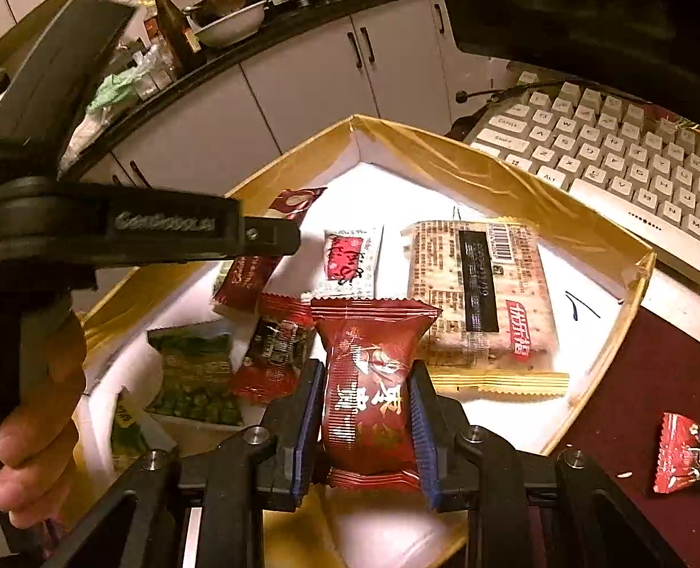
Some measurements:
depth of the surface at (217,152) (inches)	32.5
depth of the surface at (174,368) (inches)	6.8
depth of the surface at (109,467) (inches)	6.5
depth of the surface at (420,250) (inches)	6.8
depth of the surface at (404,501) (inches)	4.9
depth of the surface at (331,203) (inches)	9.8
